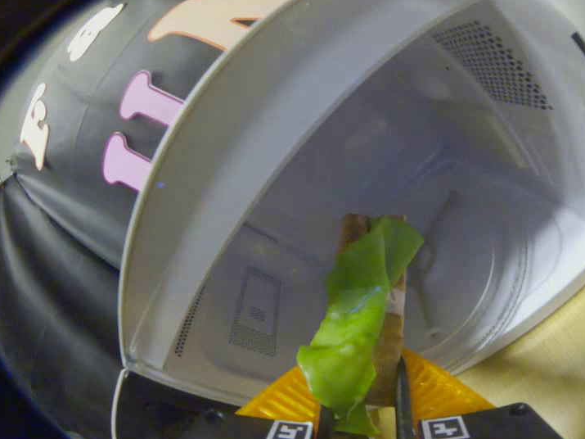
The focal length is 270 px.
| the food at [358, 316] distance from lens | 9.5 cm |
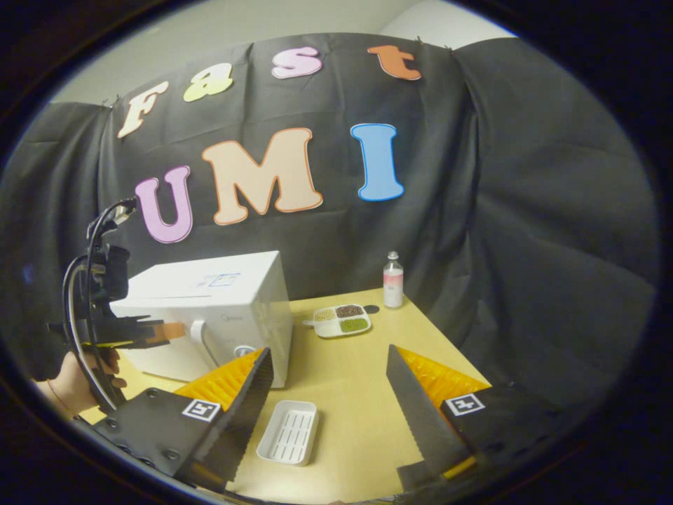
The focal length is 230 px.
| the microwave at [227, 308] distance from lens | 30.2 cm |
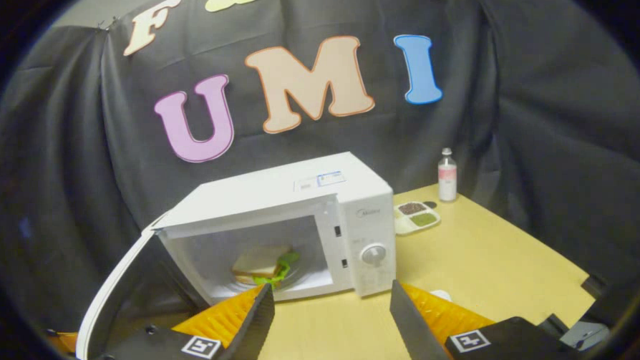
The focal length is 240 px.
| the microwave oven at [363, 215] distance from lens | 33.5 cm |
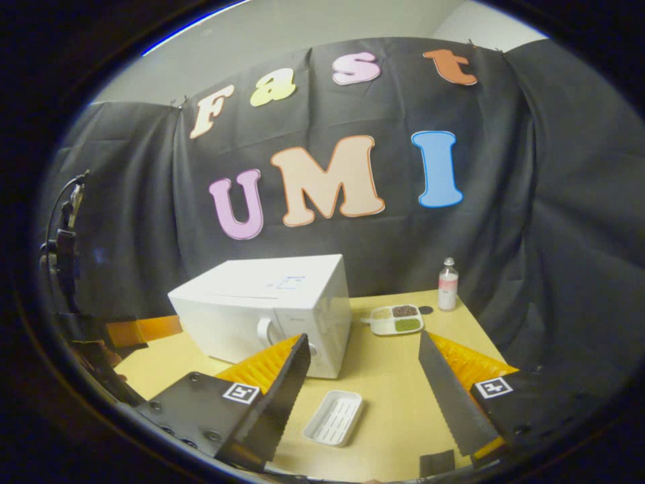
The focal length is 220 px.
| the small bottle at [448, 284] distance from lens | 54.9 cm |
